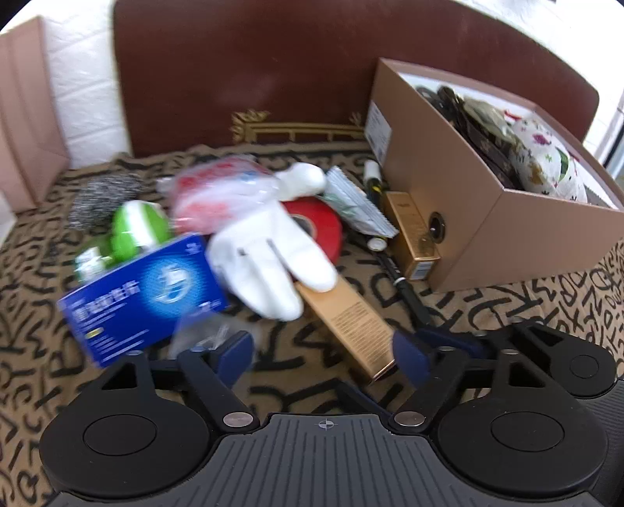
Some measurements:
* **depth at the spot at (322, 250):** 21.2 cm
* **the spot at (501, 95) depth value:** 33.5 cm
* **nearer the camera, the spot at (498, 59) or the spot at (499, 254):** the spot at (499, 254)
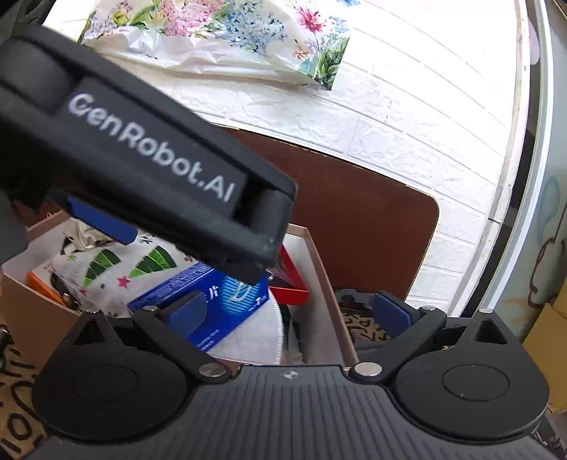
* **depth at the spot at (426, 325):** 7.7 cm
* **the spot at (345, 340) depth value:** 17.9 cm
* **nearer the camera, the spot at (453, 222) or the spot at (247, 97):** the spot at (247, 97)
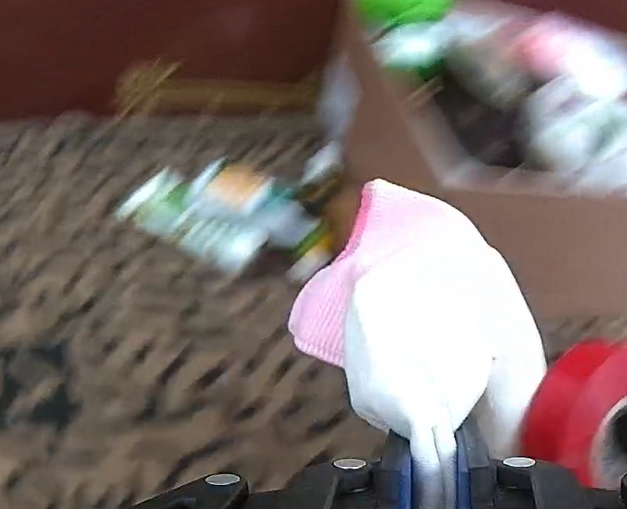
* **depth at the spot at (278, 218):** 33.2 cm
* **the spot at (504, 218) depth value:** 29.0 cm
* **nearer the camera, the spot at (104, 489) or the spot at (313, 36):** the spot at (104, 489)
